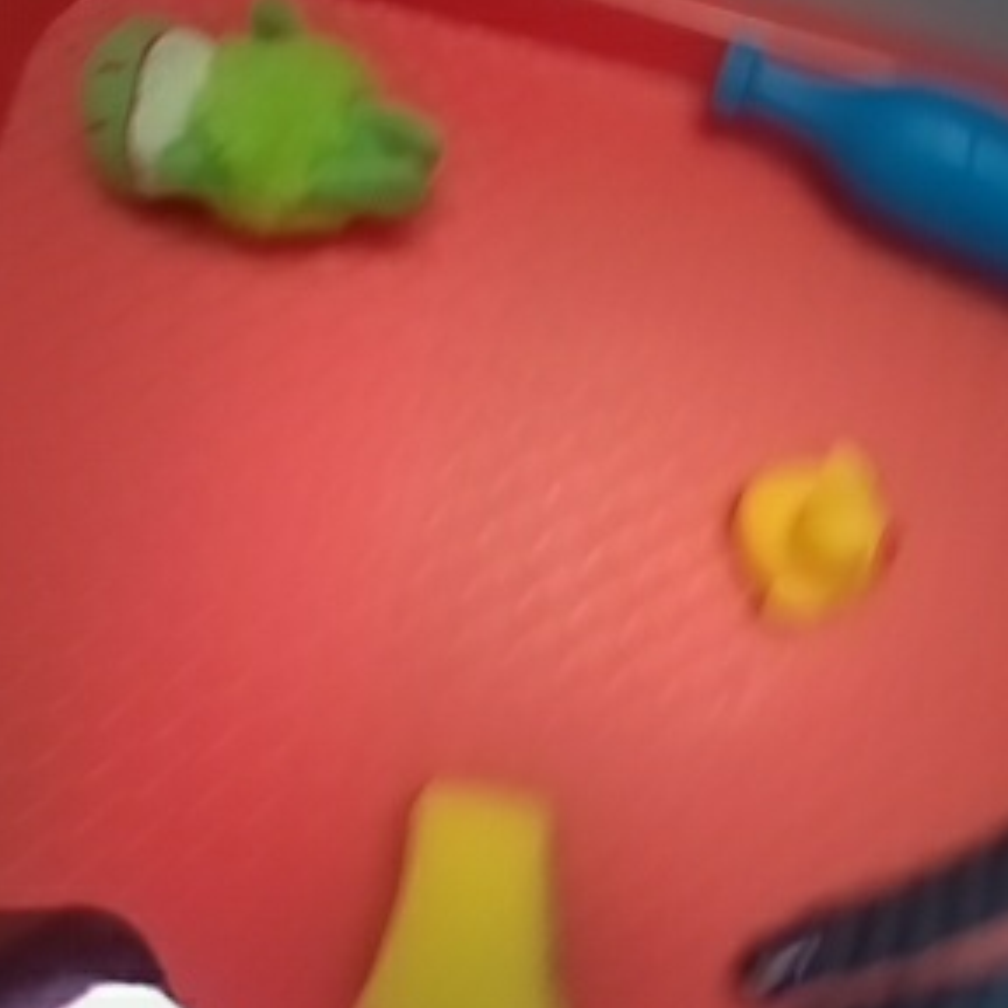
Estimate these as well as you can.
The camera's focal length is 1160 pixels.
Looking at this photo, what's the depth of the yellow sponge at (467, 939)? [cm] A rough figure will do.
Roughly 22 cm.
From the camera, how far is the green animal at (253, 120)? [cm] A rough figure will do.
Roughly 23 cm.
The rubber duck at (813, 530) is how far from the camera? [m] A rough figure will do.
Roughly 0.24 m.
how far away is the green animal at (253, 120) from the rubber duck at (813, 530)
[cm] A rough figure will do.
Roughly 14 cm.
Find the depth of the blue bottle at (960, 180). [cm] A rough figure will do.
Roughly 25 cm.
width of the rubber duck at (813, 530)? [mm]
Roughly 32 mm.
